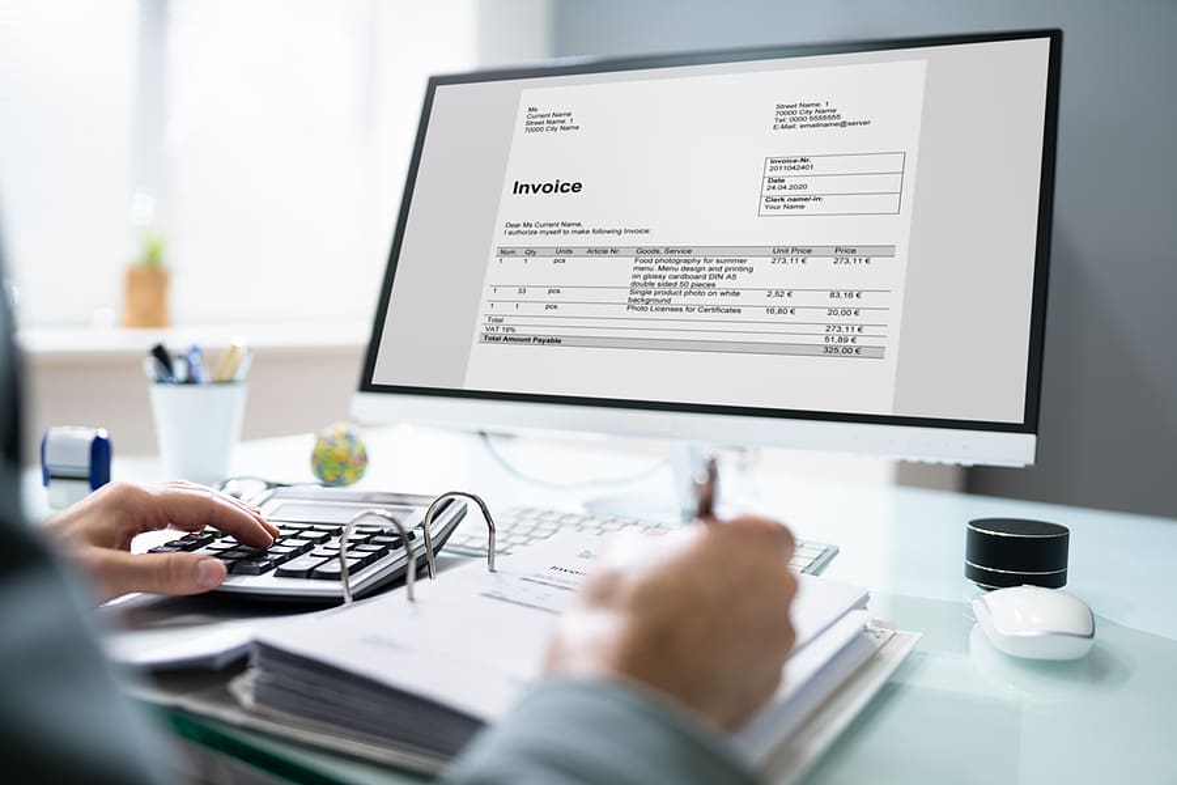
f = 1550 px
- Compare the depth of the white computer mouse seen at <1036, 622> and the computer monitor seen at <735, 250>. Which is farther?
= computer monitor
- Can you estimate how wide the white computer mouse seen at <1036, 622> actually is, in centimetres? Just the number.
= 4.8
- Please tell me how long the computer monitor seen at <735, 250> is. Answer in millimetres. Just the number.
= 549
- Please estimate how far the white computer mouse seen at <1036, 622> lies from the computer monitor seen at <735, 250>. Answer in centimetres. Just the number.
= 39.6
